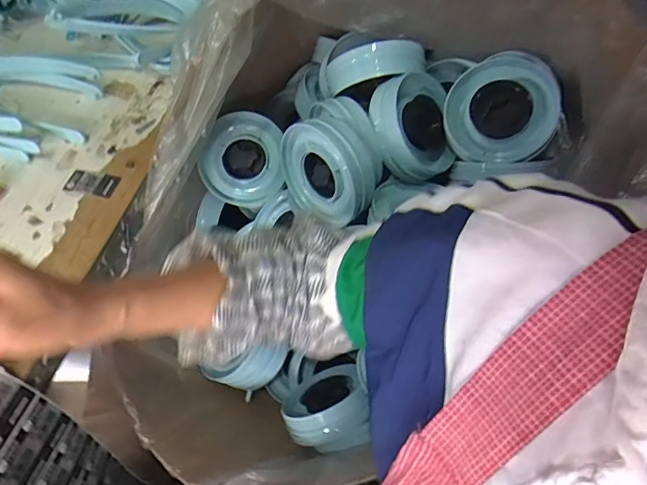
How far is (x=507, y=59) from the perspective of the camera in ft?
1.983

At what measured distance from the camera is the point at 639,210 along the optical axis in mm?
214

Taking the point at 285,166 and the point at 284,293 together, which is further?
the point at 285,166

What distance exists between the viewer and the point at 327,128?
21.52 inches

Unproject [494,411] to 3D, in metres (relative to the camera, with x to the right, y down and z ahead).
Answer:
(0.081, 0.080, 0.222)

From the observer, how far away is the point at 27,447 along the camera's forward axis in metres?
0.404

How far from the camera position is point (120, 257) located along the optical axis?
1.719ft

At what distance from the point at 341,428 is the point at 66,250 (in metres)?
0.388

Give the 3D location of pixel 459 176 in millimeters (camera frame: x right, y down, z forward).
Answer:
(176, -86, 605)

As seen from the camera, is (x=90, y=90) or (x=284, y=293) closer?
(x=284, y=293)

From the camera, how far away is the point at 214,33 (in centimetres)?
54.1

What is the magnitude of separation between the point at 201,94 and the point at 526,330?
0.476m

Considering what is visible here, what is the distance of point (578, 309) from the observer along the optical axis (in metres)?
0.204

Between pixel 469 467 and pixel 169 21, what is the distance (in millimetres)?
784

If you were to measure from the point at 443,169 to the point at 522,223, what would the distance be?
0.393 meters

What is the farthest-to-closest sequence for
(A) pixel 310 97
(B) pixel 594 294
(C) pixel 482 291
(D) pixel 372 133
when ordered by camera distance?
1. (A) pixel 310 97
2. (D) pixel 372 133
3. (C) pixel 482 291
4. (B) pixel 594 294

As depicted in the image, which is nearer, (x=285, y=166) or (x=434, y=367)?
(x=434, y=367)

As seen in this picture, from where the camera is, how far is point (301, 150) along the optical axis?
23.16 inches

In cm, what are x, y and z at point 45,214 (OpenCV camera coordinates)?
(-29.8, -3.0, 50.3)

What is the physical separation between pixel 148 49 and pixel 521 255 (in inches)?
26.69

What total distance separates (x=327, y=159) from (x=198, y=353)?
11.21 inches

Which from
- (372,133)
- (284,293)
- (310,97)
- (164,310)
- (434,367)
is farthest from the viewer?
(310,97)

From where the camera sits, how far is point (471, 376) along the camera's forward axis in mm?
232
